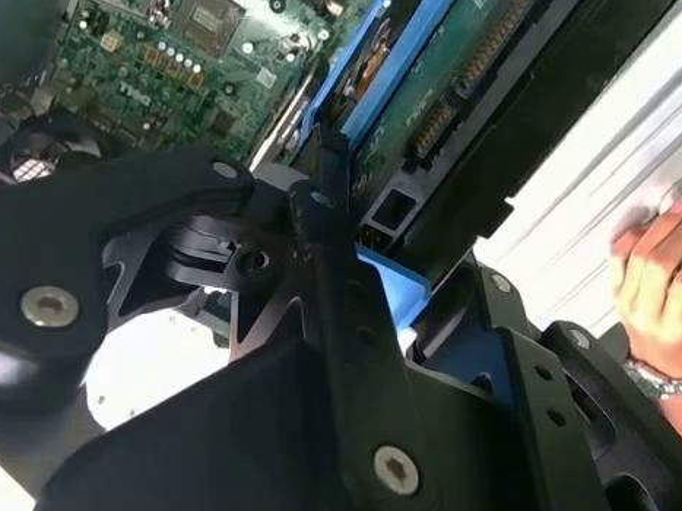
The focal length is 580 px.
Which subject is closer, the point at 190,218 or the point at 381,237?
the point at 190,218

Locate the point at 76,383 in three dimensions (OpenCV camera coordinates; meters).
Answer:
(-0.032, 0.015, 0.070)

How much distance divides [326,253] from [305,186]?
0.101 feet

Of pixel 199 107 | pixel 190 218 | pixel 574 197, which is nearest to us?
pixel 190 218

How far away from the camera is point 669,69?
16.35 inches

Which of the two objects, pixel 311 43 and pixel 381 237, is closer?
pixel 381 237

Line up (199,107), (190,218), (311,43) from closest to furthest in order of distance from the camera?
(190,218)
(311,43)
(199,107)

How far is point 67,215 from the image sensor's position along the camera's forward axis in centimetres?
8.3

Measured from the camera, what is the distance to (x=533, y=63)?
0.11 meters

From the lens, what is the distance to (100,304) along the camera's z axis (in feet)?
0.24

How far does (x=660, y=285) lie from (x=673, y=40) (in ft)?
0.60

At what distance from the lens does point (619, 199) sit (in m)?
0.48

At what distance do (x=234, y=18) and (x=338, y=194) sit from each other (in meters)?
0.33

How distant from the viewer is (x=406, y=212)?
0.13 metres

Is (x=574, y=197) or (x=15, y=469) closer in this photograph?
(x=15, y=469)

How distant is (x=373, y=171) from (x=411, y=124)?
16 millimetres

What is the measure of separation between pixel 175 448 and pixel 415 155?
77 mm

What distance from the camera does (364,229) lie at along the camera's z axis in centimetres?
12.9

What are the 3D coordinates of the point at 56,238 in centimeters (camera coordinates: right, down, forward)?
(-3.8, -0.2, 7.8)

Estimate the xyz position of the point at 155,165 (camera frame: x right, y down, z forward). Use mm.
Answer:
(-33, -16, 102)

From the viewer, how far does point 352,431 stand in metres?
0.07

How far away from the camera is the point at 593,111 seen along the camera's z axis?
17.32 inches

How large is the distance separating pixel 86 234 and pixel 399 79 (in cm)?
8.7
